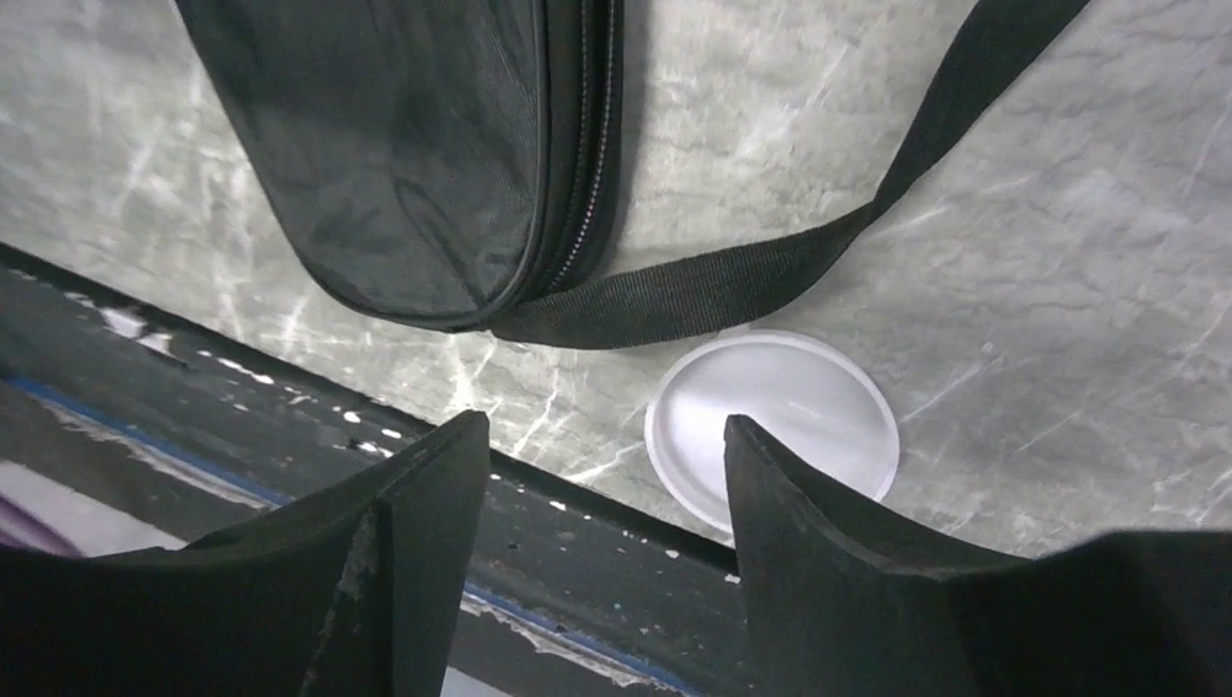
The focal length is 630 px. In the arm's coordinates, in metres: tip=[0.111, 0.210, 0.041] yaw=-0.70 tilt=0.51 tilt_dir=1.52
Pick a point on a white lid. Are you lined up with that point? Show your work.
White lid: at (772, 376)
Where the gripper would land: (645, 361)
Error right in the image: about 0.035 m
Error up in the image: about 0.001 m
Image right, in the arm's axes = (cos(yaw), sin(yaw)) = (cos(-0.70), sin(-0.70)) = (0.765, -0.644)
Image up, in the arm's axes = (-sin(yaw), cos(yaw)) = (0.644, 0.765)
Move = error right * image right + error up * image up = 0.035 * (0.765, -0.644) + 0.001 * (0.644, 0.765) = (0.027, -0.022) m
Target = tip + move = (0.111, 0.210) + (0.027, -0.022) = (0.138, 0.188) m
Length of the move = sqrt(0.027^2 + (-0.022)^2) = 0.035 m
Lined up (within 0.02 m)? 0.035 >= 0.02, so no
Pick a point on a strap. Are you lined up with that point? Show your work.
Strap: at (703, 294)
Where the gripper would land: (645, 361)
Error right in the image: about 0.017 m
Error up in the image: about 0.026 m
Image right, in the arm's axes = (cos(yaw), sin(yaw)) = (cos(-0.70), sin(-0.70)) = (0.765, -0.644)
Image up, in the arm's axes = (-sin(yaw), cos(yaw)) = (0.644, 0.765)
Move = error right * image right + error up * image up = 0.017 * (0.765, -0.644) + 0.026 * (0.644, 0.765) = (0.030, 0.009) m
Target = tip + move = (0.111, 0.210) + (0.030, 0.009) = (0.141, 0.219) m
Length of the move = sqrt(0.030^2 + 0.009^2) = 0.031 m
Lined up (within 0.02 m)? 0.031 >= 0.02, so no
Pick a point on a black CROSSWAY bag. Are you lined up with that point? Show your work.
Black CROSSWAY bag: at (424, 109)
Where the gripper would land: (645, 361)
Error right in the image: about -0.050 m
Error up in the image: about 0.067 m
Image right, in the arm's axes = (cos(yaw), sin(yaw)) = (cos(-0.70), sin(-0.70)) = (0.765, -0.644)
Image up, in the arm's axes = (-sin(yaw), cos(yaw)) = (0.644, 0.765)
Move = error right * image right + error up * image up = -0.050 * (0.765, -0.644) + 0.067 * (0.644, 0.765) = (0.005, 0.083) m
Target = tip + move = (0.111, 0.210) + (0.005, 0.083) = (0.116, 0.293) m
Length of the move = sqrt(0.005^2 + 0.083^2) = 0.083 m
Lined up (within 0.02 m)? 0.083 >= 0.02, so no
